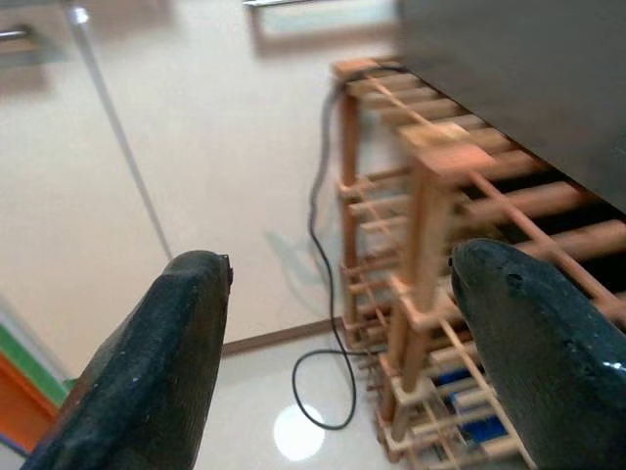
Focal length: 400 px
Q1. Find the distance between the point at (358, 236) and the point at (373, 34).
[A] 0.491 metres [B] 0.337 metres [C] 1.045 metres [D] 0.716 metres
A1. [B] 0.337 metres

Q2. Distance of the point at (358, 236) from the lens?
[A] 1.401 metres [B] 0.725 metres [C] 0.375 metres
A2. [B] 0.725 metres

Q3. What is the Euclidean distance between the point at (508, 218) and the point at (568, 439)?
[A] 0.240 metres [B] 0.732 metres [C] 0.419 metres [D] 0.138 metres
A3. [A] 0.240 metres

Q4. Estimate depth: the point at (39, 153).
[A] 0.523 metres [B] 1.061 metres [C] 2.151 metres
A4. [A] 0.523 metres

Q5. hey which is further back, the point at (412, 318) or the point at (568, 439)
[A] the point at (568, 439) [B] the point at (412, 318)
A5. [B] the point at (412, 318)

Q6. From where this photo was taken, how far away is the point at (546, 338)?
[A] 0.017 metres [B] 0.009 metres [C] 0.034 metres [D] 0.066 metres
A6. [D] 0.066 metres

